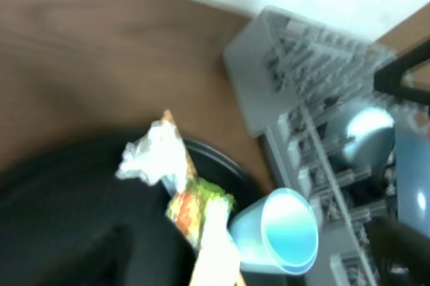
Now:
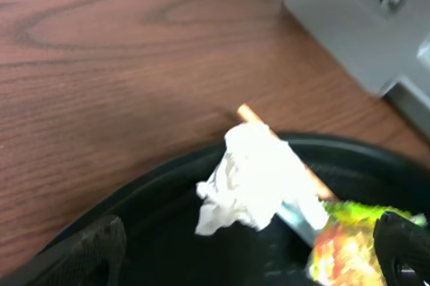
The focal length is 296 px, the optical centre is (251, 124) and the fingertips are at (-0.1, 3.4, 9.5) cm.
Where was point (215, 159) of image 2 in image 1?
[138, 135]
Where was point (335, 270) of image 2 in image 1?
[179, 214]
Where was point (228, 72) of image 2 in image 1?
[167, 86]
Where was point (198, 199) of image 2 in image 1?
[121, 157]
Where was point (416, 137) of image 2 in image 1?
[265, 167]
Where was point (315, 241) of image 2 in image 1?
[174, 196]
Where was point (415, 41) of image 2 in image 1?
[278, 112]
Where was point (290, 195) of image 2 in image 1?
[172, 171]
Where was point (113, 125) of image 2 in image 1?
[77, 100]
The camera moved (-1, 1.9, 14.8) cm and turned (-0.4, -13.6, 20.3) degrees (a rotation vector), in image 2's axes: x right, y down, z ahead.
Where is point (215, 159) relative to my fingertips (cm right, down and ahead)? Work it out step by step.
In image 1: (138, 135)
Lens distortion: small
With the camera's turn undone = (138, 135) rotated by (0.4, 13.6, -20.3) degrees = (221, 157)
Disparity in x = 221 - 215 = 6 px, too small to triangulate
Estimated depth ≈ 18.5 cm
Right of the camera = (x - centre x) * depth / focal length = (215 - 251) * 18.5 / 296 = -2.2 cm
Down from the camera = (y - centre y) * depth / focal length = (159 - 124) * 18.5 / 296 = 2.2 cm
From the fingertips = (right, down, depth) - fingertips = (-2.2, 2.2, 18.5) - (-0.1, 3.4, 9.5) = (-2.1, -1.2, 9.0) cm
Would closing now pinch that exact spot? no
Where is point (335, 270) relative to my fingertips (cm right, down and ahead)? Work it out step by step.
In image 1: (179, 214)
Lens distortion: small
With the camera's turn undone = (179, 214) rotated by (0.4, 13.6, -20.3) degrees = (284, 217)
Disparity in y = 217 - 270 = -53 px
Pixels from centre = 217 - 124 = 93 px
Depth = (focal length * move down - pixels from centre * move ahead) / disparity = (296 * 1.9 - 93 * 14.8) / (-53) = (562.4 - 1376.4) / (-53) = -814 / (-53) = 15.4 cm
Right of the camera = (x - centre x) * depth / focal length = (335 - 251) * 15.4 / 296 = 4.4 cm
Down from the camera = (y - centre y) * depth / focal length = (270 - 124) * 15.4 / 296 = 7.6 cm
From the fingertips = (right, down, depth) - fingertips = (4.4, 7.6, 15.4) - (-0.1, 3.4, 9.5) = (4.5, 4.2, 5.9) cm
Would closing now pinch that exact spot? no
